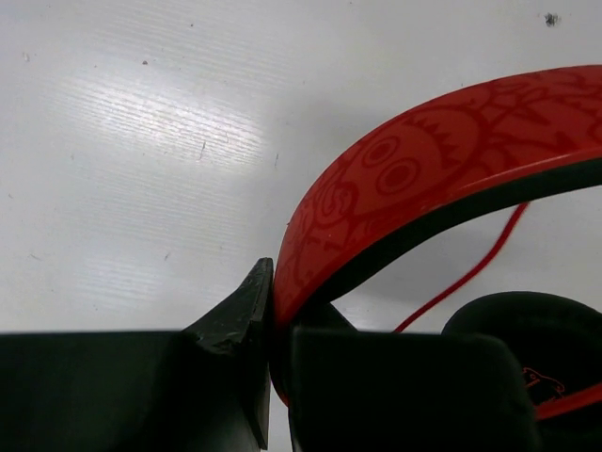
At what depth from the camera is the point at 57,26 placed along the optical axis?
28.8 centimetres

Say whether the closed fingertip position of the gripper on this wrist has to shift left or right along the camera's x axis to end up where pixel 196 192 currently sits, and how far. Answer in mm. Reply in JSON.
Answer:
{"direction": "left", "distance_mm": 87}

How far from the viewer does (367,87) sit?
1.036ft

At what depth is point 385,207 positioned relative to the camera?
75 millimetres

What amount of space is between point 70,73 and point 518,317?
0.357 meters

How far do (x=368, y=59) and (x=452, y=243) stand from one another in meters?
0.186

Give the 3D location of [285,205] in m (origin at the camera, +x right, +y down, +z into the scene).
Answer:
(-0.014, -0.021, 0.335)

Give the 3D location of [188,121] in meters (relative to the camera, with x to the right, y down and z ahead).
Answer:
(-0.095, -0.091, 0.312)

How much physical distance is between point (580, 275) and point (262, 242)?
324 mm

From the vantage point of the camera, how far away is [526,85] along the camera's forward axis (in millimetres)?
81

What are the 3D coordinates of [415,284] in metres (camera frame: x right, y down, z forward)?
(0.112, 0.054, 0.362)

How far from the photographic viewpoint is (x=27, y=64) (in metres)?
0.293

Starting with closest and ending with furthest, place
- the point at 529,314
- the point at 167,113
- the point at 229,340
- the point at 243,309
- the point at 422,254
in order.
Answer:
the point at 229,340
the point at 243,309
the point at 529,314
the point at 167,113
the point at 422,254

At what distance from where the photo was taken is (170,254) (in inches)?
13.30

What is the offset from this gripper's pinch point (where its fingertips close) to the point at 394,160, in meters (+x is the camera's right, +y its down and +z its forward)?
(0.027, -0.032, -0.067)

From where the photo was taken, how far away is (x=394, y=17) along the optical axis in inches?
11.99

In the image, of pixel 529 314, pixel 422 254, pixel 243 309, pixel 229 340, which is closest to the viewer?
pixel 229 340

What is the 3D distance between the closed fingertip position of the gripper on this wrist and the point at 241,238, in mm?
196

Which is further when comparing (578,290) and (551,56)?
(578,290)

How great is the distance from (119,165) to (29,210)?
9.0 cm

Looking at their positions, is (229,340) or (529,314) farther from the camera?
(529,314)

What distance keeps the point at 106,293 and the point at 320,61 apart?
0.283 m

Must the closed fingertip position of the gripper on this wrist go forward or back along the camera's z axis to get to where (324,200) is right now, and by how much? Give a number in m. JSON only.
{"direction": "back", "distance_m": 0.057}

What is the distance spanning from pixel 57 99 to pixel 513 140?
34.5 cm

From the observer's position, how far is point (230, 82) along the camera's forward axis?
12.10 inches

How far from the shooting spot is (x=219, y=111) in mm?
312
